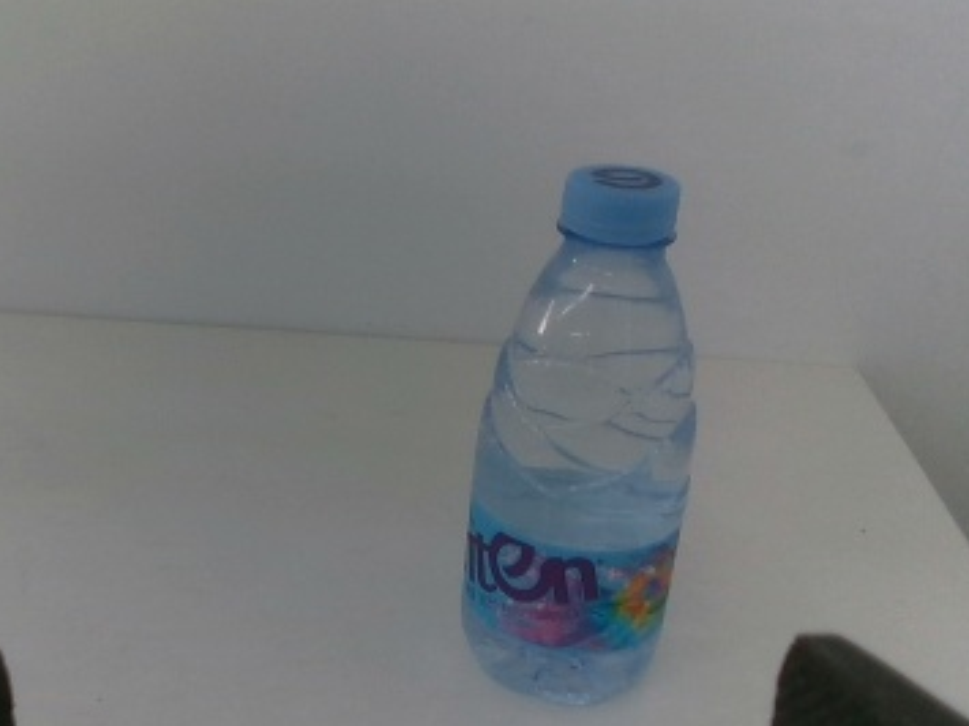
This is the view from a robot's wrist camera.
the bottle est. width (m)	0.060
the bottle major axis length (m)	0.164
measured depth of the bottle (m)	0.346
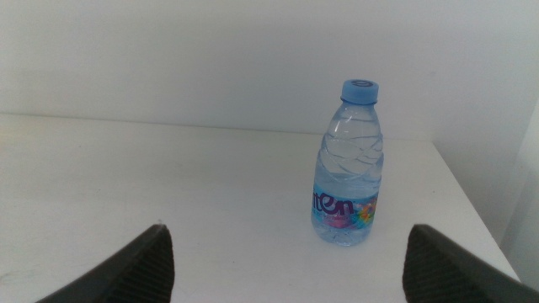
measured depth of the bottle (m)	0.347
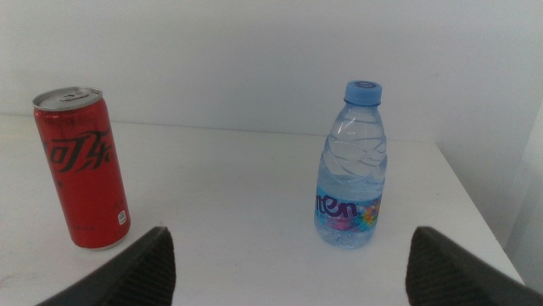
measured depth of the red can (m)	0.304
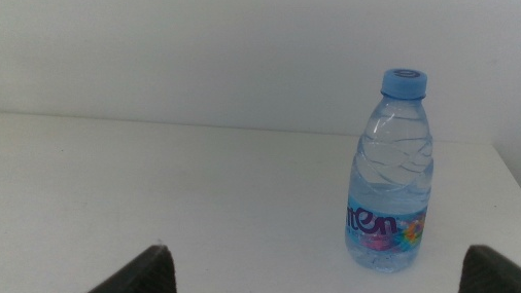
measured depth of the bottle (m)	0.346
